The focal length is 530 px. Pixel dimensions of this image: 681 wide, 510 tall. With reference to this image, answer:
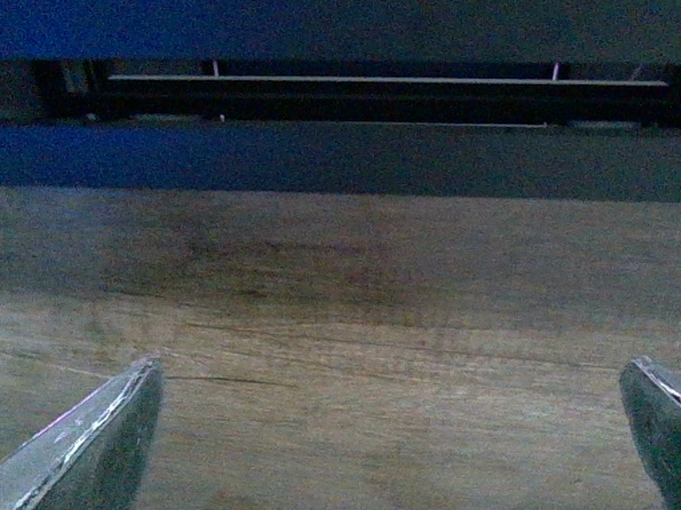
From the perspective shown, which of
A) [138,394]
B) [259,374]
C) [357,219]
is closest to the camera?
[138,394]

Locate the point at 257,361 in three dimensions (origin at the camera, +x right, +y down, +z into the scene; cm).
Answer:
(-4.4, 5.6, 28.1)

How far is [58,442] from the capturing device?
7.4 cm

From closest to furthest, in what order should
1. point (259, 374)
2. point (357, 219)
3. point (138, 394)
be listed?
1. point (138, 394)
2. point (357, 219)
3. point (259, 374)

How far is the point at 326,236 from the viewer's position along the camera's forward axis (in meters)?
0.246

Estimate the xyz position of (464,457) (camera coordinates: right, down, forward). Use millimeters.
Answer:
(71, 117, 304)

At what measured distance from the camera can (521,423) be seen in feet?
0.945

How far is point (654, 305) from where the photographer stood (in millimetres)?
248

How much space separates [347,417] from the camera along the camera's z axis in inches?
11.64

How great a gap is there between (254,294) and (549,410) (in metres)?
0.168

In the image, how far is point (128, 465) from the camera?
8.7cm

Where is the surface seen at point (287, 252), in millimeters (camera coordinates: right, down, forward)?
(-25, -1, 252)

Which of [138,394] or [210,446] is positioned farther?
[210,446]

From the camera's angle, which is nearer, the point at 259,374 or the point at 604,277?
the point at 604,277

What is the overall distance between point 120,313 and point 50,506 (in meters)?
0.219

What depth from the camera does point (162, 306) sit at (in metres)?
0.270

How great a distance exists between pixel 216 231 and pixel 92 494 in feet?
0.591

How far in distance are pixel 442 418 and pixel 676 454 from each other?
21.3cm

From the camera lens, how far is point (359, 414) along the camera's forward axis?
0.966 feet

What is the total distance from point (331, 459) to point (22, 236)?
20.6cm

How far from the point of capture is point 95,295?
0.271 meters

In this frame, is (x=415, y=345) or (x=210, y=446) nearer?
(x=415, y=345)

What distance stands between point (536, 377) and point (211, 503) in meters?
0.220
